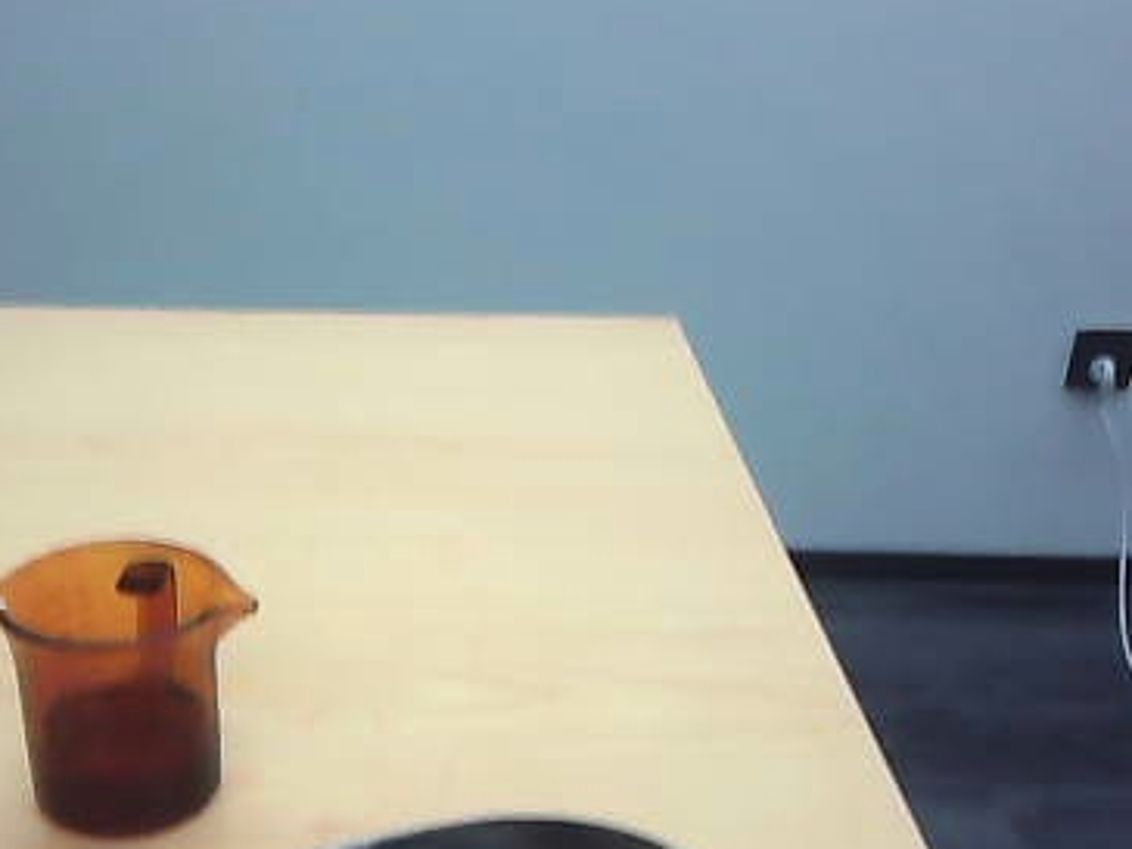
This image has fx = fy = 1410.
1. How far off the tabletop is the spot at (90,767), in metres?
0.019 m.
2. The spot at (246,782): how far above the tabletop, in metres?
0.000 m.
